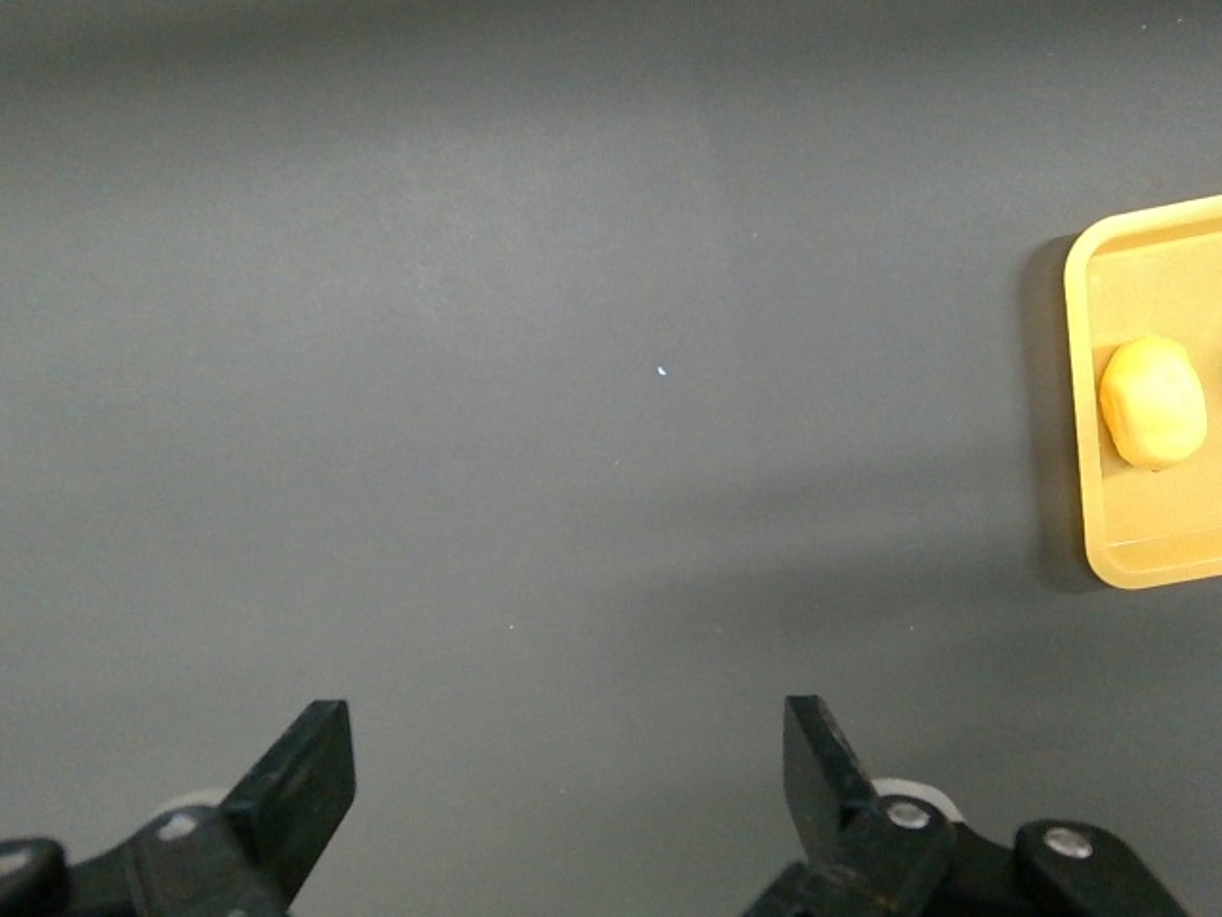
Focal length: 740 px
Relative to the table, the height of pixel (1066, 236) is 0 cm.
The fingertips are 39 cm off the table.
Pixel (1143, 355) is 4 cm above the table.
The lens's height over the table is 54 cm.
